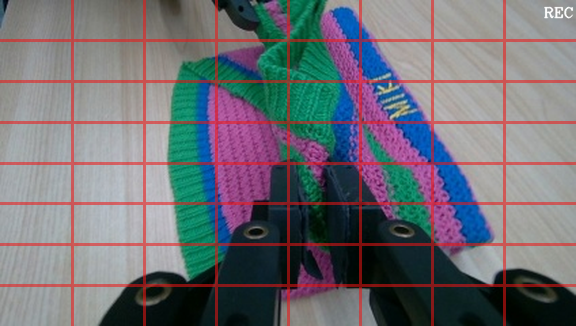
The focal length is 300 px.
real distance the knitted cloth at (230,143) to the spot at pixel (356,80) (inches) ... 3.2
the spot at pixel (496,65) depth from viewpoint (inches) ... 8.6
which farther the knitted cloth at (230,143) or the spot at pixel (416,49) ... spot at pixel (416,49)
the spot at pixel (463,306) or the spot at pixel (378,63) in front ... spot at pixel (463,306)
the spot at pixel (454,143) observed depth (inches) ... 7.1
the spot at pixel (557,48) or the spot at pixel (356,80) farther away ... spot at pixel (557,48)
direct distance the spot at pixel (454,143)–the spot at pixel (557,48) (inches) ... 5.8
